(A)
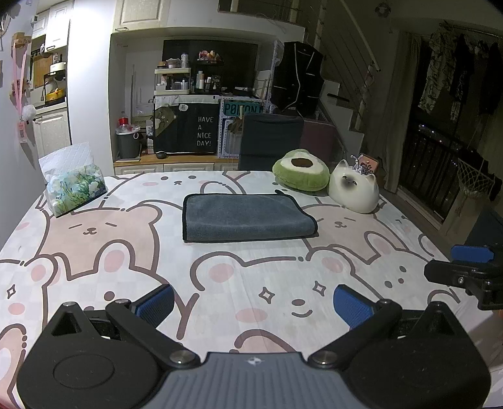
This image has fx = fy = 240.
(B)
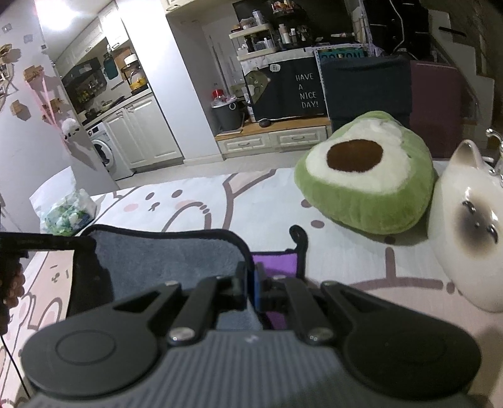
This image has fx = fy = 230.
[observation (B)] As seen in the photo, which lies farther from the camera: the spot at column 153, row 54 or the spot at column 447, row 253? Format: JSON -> {"estimate": "spot at column 153, row 54"}
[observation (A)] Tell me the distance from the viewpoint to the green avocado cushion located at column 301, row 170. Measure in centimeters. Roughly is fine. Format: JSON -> {"estimate_cm": 69}
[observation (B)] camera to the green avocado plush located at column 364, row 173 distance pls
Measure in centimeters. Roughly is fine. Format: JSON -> {"estimate_cm": 21}
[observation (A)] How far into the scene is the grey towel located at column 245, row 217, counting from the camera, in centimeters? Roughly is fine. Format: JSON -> {"estimate_cm": 55}
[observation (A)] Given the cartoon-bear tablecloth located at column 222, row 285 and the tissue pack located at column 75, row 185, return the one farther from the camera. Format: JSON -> {"estimate": "tissue pack"}
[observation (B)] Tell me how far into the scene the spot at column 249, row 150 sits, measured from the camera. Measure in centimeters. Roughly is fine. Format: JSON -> {"estimate_cm": 205}
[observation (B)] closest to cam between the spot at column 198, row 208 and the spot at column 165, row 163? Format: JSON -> {"estimate": "spot at column 198, row 208"}
